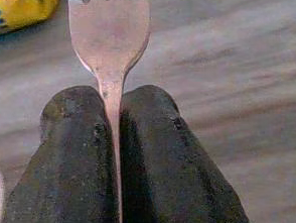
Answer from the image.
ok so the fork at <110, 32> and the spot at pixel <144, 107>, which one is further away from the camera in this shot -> Of the fork at <110, 32> and the spot at pixel <144, 107>, the one farther from the camera is the fork at <110, 32>.
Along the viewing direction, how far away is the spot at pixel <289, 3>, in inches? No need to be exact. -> From where the picture was taken, the spot at pixel <289, 3> is about 13in away.
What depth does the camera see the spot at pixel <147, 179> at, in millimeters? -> The spot at pixel <147, 179> sits 68mm from the camera.
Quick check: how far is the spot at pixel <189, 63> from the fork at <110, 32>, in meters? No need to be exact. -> The segment joining the spot at pixel <189, 63> and the fork at <110, 32> has a length of 0.18m.
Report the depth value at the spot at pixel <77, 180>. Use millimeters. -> The range from the camera to the spot at pixel <77, 180> is 63mm.
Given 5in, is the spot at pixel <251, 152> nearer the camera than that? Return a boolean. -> false
